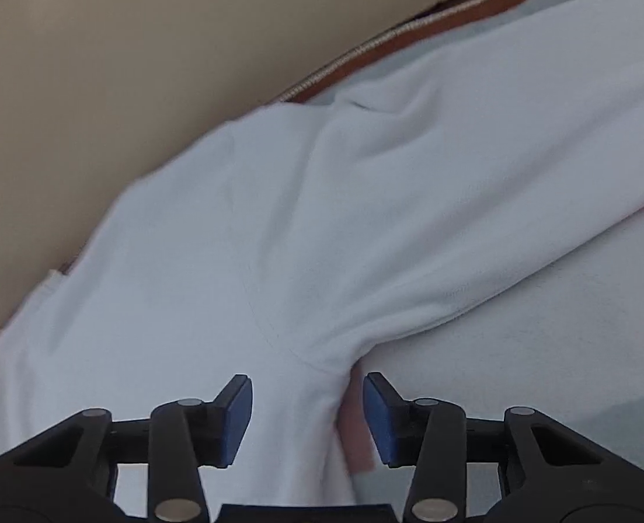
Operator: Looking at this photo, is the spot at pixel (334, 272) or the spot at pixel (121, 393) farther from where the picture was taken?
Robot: Farther: the spot at pixel (121, 393)
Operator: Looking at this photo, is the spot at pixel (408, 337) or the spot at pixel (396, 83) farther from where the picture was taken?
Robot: Farther: the spot at pixel (396, 83)
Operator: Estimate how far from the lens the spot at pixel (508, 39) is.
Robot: 0.199 m from the camera.
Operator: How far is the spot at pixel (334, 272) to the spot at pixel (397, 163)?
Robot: Straight line: 0.063 m.
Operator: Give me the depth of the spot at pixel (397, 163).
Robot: 0.208 m.
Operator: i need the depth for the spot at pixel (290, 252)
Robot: Somewhere near 0.222 m.
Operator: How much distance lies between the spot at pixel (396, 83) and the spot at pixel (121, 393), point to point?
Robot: That's roughly 0.265 m.
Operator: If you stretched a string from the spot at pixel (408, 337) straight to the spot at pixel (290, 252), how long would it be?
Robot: My estimate is 0.079 m.
